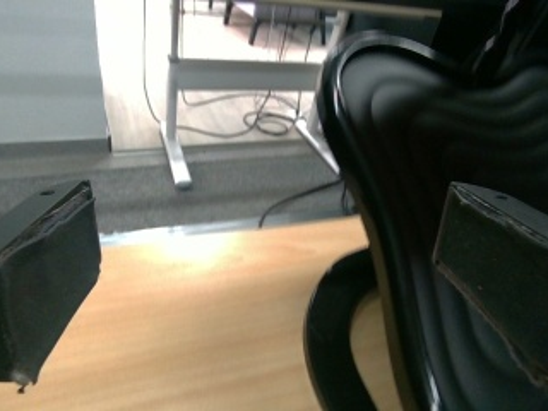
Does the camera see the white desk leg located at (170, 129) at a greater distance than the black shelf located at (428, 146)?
yes
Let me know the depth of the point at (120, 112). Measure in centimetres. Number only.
183.0
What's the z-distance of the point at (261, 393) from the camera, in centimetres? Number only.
28.6
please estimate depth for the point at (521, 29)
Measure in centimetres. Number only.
30.6
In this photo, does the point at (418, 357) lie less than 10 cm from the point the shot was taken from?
no
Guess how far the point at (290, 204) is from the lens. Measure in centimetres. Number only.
156.4
